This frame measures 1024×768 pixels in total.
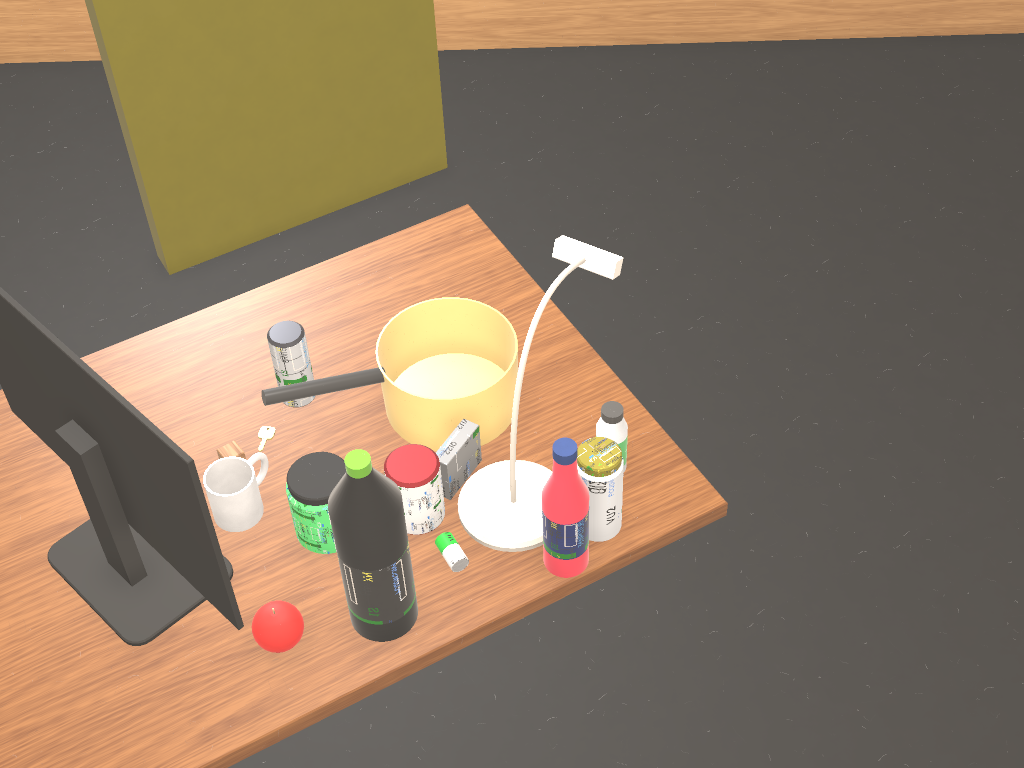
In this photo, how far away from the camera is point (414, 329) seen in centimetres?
214.5

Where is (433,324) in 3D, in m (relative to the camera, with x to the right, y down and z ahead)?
(-0.115, -0.087, 2.155)

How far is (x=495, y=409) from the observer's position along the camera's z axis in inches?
80.55

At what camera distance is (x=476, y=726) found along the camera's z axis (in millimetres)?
2838

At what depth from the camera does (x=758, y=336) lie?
11.553 ft

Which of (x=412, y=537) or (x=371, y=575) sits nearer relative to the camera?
(x=371, y=575)

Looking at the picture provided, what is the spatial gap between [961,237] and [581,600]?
147.5cm

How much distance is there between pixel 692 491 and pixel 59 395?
0.842 meters

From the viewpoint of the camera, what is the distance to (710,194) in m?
3.880

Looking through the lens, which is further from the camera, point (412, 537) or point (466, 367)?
point (466, 367)

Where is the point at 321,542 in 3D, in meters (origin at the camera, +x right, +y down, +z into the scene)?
(-0.252, 0.210, 1.938)

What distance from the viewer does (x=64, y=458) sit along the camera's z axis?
1.922m

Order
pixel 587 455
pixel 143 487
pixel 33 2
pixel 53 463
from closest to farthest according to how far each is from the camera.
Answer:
pixel 143 487 < pixel 587 455 < pixel 53 463 < pixel 33 2

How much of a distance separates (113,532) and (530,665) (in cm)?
126.6

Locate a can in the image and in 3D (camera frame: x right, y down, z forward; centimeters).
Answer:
(290, 357), at (-31.2, -3.7, 206.2)

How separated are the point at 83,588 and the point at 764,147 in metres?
2.594

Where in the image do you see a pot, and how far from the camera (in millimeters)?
(435,366), 2185 millimeters

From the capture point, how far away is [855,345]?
3490mm

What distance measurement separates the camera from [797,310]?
357.7cm
